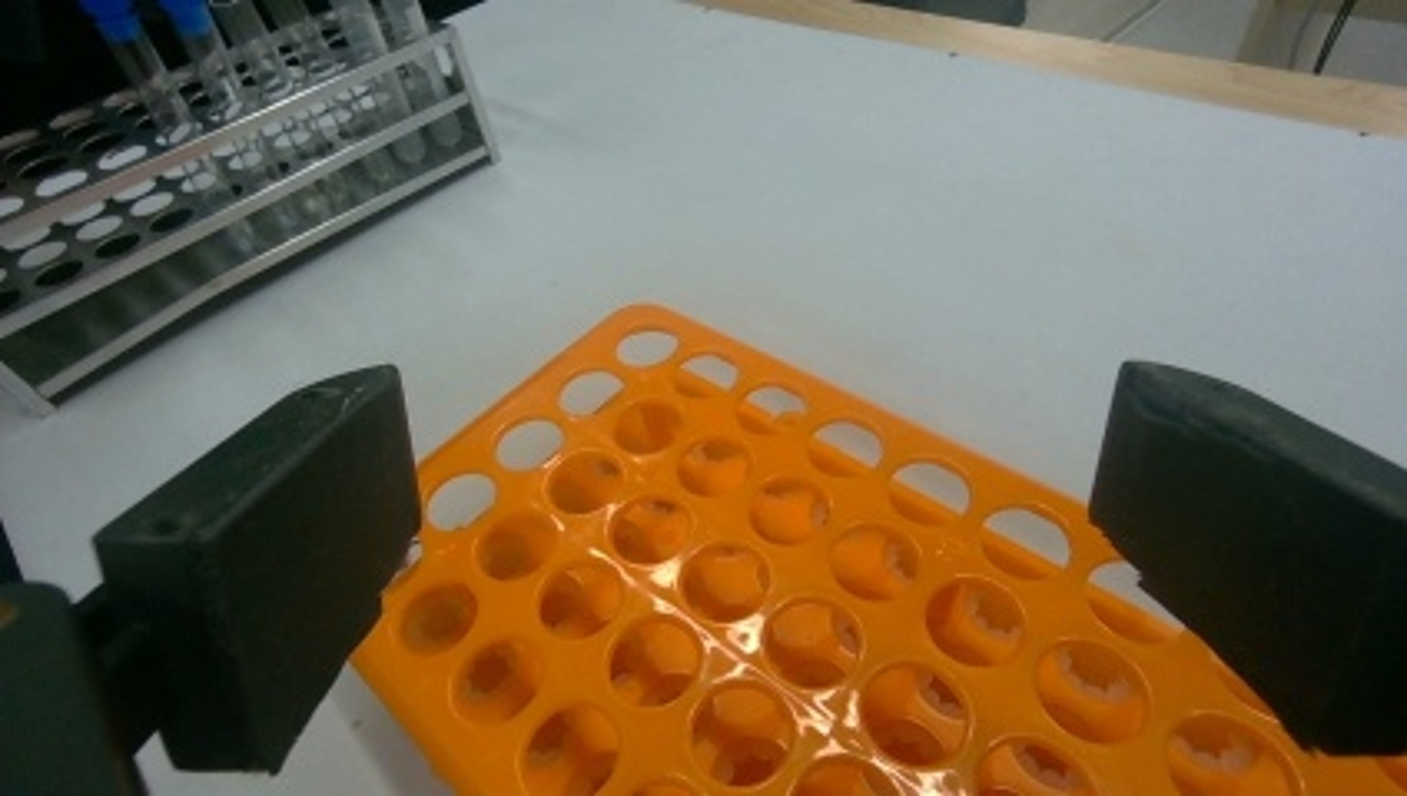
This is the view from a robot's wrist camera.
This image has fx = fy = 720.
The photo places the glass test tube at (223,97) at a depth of 31.6 cm.
